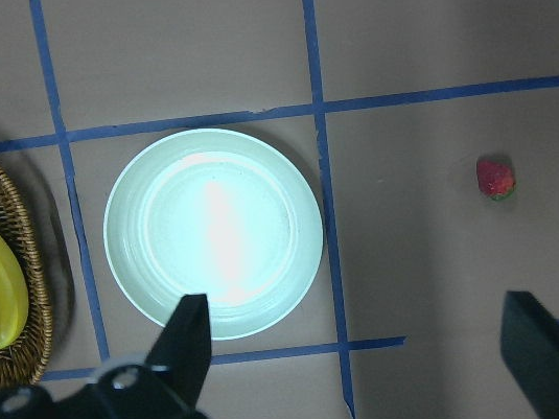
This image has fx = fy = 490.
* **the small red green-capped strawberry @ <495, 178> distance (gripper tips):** 31.1 centimeters
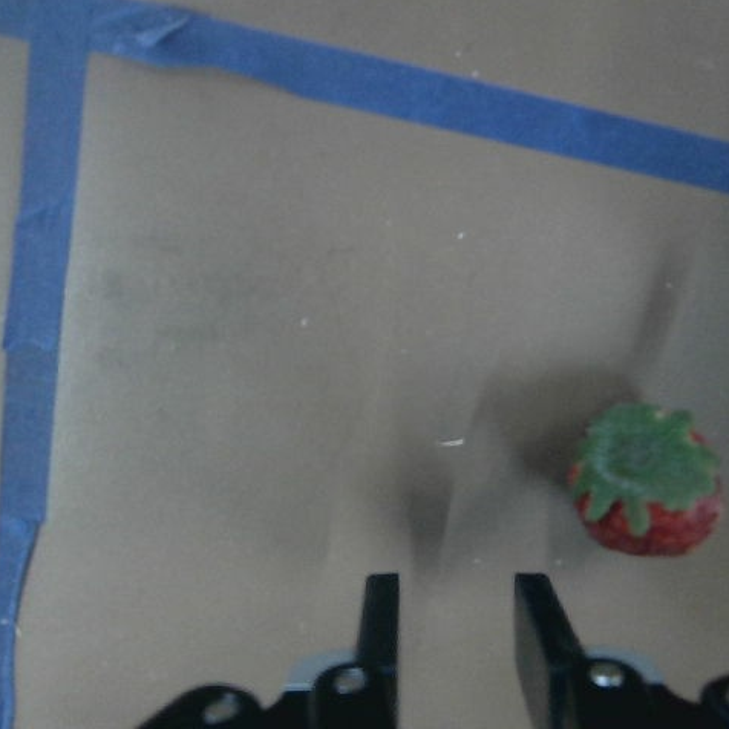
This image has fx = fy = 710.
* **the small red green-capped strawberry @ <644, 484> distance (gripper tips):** 5.1 centimeters
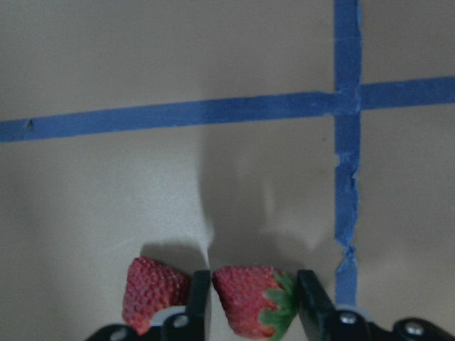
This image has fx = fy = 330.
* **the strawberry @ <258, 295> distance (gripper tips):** 3.4 centimeters
